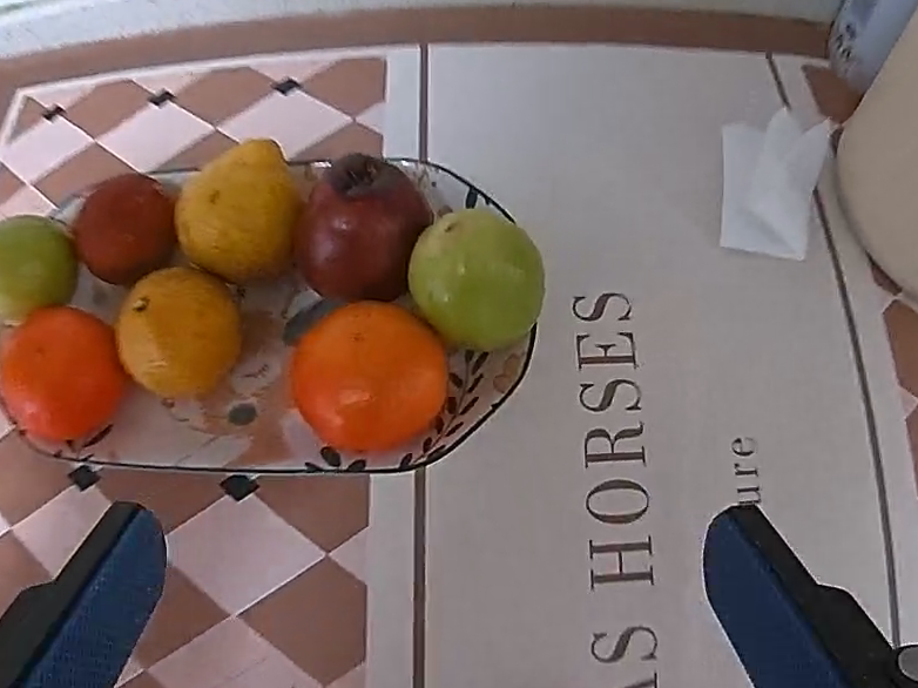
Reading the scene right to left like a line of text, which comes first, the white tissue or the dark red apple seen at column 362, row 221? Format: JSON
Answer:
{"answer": "the white tissue"}
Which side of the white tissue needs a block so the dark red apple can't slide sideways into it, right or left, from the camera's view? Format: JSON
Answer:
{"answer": "left"}
